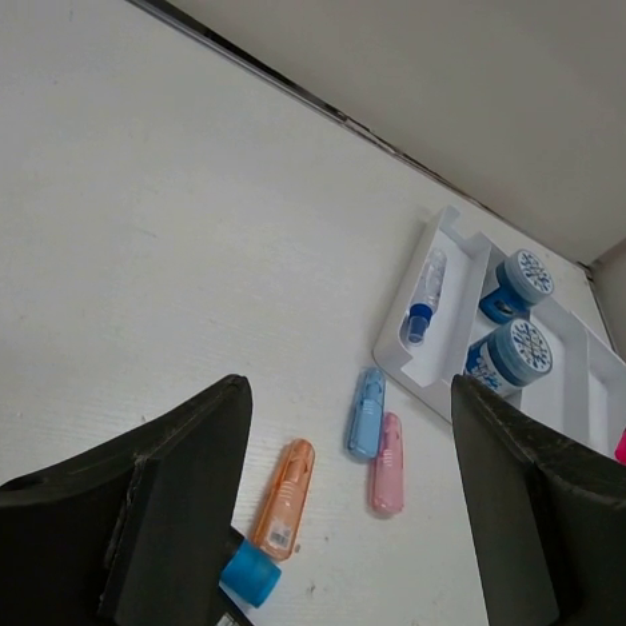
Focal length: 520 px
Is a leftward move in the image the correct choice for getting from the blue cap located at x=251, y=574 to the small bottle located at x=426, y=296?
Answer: No
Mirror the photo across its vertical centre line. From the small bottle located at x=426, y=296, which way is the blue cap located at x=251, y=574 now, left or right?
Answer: Right
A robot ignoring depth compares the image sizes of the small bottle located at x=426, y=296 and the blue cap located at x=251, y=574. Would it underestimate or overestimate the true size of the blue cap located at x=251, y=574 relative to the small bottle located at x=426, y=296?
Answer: Overestimate
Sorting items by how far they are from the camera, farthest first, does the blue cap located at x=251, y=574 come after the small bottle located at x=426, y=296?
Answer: Yes
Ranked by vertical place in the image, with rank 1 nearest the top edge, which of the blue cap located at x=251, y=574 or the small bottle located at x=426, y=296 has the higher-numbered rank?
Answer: The blue cap
